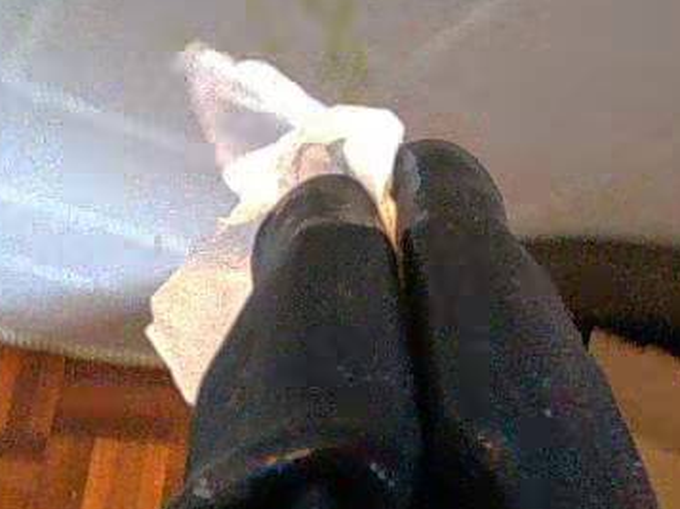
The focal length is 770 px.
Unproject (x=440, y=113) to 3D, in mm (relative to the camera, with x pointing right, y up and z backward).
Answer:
(37, 52, -285)

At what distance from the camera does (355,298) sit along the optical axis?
62mm

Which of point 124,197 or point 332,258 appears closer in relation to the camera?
point 332,258

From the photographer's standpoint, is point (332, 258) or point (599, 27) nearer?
point (332, 258)

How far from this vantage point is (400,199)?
0.09 metres

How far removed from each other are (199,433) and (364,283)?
0.059 feet

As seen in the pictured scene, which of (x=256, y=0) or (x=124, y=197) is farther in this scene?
(x=124, y=197)

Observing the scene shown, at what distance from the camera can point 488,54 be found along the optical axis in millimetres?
250

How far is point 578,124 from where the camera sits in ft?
0.93

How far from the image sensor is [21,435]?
798 millimetres

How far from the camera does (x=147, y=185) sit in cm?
36.3

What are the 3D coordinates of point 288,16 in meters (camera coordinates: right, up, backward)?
(-0.016, 0.075, -0.243)

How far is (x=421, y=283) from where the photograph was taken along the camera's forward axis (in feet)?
0.22

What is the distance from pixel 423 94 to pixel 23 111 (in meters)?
0.16

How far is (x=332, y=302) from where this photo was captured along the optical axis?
0.06 meters

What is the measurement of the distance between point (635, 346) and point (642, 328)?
0.059ft

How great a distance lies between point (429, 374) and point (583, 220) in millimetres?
315
